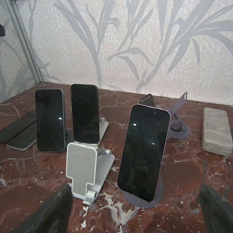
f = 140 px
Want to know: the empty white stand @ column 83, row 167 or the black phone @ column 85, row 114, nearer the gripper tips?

the empty white stand

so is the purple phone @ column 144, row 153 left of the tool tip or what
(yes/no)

no

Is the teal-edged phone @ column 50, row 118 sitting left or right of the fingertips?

left

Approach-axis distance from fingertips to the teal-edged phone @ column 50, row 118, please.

245 millimetres

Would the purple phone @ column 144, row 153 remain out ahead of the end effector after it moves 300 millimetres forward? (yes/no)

no

